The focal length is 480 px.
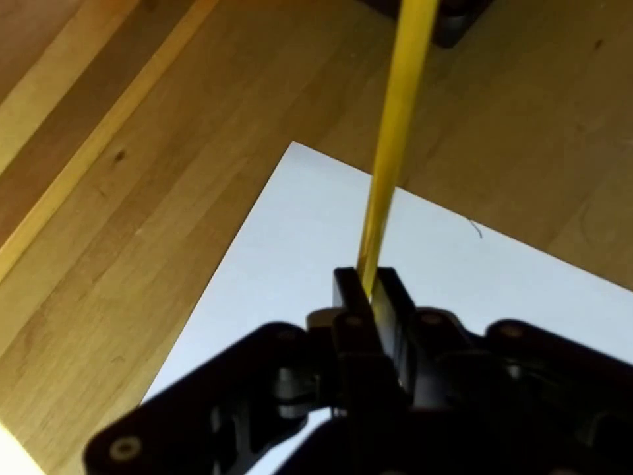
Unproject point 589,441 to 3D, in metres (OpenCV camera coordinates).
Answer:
(0.056, 0.042, 0.104)

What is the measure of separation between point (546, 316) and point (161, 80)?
0.966 feet

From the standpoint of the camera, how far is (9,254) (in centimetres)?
32.7

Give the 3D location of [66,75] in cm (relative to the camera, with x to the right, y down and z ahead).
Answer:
(-17.8, -11.5, 33.2)

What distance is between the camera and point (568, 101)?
0.946 feet

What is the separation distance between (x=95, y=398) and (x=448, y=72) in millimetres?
303

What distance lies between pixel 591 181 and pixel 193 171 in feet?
0.785

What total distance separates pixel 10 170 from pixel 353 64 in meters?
0.252

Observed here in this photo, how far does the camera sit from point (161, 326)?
30.4 centimetres

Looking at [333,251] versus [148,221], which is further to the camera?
[148,221]

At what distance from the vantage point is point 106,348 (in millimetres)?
308

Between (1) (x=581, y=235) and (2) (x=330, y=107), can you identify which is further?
(2) (x=330, y=107)

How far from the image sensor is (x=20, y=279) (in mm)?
332

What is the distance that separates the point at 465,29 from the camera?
0.307m

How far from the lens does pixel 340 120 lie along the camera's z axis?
31.4 cm

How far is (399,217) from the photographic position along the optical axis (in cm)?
29.1

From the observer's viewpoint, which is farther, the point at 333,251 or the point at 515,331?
the point at 333,251

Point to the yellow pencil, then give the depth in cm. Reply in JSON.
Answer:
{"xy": [394, 119], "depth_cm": 13.1}
